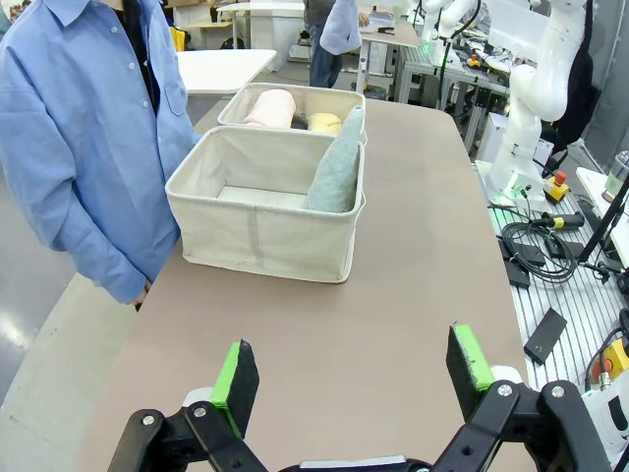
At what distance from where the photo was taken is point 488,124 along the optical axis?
2.163m

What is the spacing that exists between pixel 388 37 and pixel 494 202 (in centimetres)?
167.7

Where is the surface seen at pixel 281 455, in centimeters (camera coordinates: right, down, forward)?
(-3.6, 25.4, 36.4)

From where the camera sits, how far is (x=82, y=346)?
51.98 inches

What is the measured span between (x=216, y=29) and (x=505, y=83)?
3.334m

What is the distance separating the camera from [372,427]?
1.290ft

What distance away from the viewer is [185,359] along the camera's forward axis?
44.5 cm

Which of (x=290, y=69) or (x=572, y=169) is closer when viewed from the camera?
(x=572, y=169)

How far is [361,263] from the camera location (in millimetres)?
587

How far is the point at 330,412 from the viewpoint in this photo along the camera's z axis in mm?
406

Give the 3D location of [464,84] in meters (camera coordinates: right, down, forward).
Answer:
(1.286, -1.313, 2.625)

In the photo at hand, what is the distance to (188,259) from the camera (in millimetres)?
566

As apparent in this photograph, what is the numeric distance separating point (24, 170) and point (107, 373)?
1.123m

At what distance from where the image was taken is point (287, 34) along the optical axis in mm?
3786

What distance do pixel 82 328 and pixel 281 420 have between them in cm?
144.8

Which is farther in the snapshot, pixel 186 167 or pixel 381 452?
pixel 186 167

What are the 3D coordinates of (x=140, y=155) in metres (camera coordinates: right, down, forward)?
(-0.330, -0.160, 0.616)

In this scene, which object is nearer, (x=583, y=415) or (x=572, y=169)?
(x=583, y=415)

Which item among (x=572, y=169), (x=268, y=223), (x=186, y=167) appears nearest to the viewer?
(x=268, y=223)

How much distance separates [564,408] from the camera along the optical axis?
7.0cm

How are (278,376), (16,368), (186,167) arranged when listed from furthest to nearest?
(16,368) → (186,167) → (278,376)

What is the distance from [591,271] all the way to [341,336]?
31.65 inches

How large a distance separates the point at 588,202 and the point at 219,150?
1219 mm
